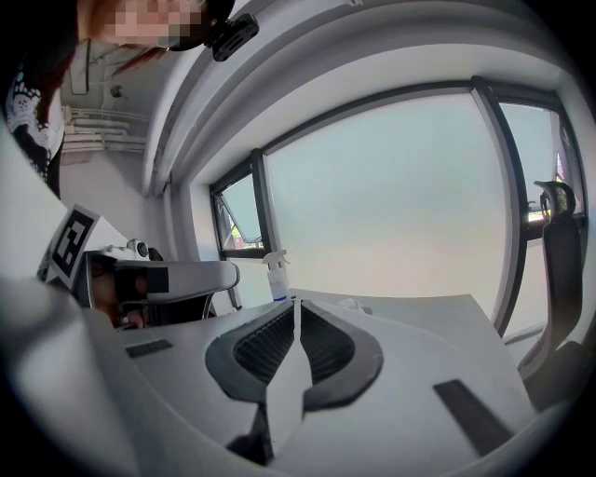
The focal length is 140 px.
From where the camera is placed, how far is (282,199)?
41.87 inches

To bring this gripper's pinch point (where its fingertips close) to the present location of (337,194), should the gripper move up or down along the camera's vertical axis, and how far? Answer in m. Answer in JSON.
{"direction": "up", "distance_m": 0.303}

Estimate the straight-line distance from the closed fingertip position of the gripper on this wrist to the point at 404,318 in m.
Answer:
0.447

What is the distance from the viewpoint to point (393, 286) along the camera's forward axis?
28.50 inches

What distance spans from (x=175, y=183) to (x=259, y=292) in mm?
1919

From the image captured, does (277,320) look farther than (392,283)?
No

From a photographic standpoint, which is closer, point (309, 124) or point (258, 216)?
point (309, 124)

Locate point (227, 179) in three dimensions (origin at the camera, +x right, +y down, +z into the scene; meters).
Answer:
(-0.739, -0.572, 1.303)

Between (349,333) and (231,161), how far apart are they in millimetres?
1411

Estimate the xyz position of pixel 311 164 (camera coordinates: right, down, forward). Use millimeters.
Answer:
(79, -475, 889)

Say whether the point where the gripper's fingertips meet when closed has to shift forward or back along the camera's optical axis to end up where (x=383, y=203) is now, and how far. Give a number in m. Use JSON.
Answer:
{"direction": "forward", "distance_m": 0.593}

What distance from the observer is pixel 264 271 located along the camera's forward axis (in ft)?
4.256

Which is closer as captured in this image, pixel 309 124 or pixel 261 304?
pixel 309 124

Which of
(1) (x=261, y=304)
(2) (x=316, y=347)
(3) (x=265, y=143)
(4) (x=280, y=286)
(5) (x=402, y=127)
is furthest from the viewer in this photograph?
(1) (x=261, y=304)

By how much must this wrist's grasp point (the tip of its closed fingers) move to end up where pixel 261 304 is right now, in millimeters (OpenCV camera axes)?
(-420, 715, 1337)

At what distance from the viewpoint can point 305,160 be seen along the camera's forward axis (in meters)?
0.904

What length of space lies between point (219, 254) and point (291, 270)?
102.2 centimetres

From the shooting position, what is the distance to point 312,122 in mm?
753

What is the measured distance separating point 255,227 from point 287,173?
690 mm

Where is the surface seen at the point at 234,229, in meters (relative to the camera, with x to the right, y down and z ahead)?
(-0.831, -0.068, 1.695)

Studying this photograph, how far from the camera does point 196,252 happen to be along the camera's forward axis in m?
1.434

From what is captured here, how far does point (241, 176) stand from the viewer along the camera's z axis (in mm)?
1187

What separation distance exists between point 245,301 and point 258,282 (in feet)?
1.644

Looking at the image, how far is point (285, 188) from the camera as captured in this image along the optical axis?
1032 mm

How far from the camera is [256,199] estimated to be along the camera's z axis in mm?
1080

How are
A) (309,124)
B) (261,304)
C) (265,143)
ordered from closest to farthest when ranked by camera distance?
(309,124) < (265,143) < (261,304)

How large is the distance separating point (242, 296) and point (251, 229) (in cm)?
88.8
